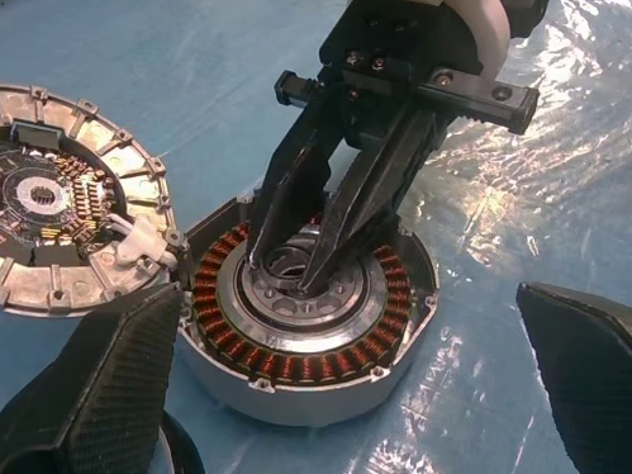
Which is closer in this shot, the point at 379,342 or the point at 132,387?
the point at 132,387

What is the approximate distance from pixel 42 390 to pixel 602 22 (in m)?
0.550

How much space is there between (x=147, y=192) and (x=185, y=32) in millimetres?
294

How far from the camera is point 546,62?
15.86 inches

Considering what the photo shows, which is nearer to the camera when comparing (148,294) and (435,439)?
(148,294)

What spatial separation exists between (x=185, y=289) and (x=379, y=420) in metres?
0.085

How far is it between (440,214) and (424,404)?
4.35 inches

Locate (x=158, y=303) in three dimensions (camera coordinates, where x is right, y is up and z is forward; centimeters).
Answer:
(-2.8, -1.2, 8.9)

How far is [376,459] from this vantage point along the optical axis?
171 mm

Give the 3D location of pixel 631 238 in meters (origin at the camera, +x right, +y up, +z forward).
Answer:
(0.162, -0.001, 0.261)

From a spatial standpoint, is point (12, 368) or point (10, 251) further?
point (12, 368)

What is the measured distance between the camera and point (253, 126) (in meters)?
0.324

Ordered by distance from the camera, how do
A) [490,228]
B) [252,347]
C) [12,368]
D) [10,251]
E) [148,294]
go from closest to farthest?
1. [148,294]
2. [10,251]
3. [252,347]
4. [12,368]
5. [490,228]

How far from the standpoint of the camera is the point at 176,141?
0.308 metres

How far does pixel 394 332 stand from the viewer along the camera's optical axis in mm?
170

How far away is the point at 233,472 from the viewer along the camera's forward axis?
0.543ft

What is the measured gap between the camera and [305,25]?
1.463ft

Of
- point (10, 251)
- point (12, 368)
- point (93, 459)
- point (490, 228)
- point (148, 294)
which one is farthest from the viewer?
point (490, 228)

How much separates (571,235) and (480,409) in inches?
4.77

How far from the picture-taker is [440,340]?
20.9 centimetres

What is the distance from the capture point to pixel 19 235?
14.4 centimetres

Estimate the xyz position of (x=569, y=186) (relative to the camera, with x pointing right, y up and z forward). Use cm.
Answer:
(14.4, 2.8, 29.0)

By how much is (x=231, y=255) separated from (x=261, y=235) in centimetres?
1.7
